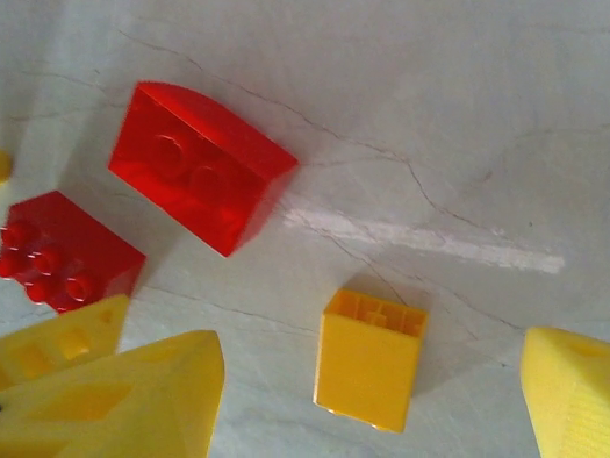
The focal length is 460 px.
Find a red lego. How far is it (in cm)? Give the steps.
Pixel: (186, 152)
Edge pixels: (162, 207), (230, 113)
Apparent span = sqrt((230 - 162)^2 + (207 - 113)^2) = 116 px
Actual span: about 3.5 cm
Depth = focal length * actual span / apparent span = 460 * 3.5 / 116 = 13.9 cm
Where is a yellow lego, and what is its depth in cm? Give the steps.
Pixel: (370, 335)
Edge pixels: (353, 417), (379, 299)
Apparent span = sqrt((379 - 353)^2 + (417 - 299)^2) = 121 px
Actual span: about 4.0 cm
Depth = focal length * actual span / apparent span = 460 * 4.0 / 121 = 15.2 cm
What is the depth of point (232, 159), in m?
0.12
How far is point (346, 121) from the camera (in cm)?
13.7
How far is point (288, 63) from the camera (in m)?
0.14
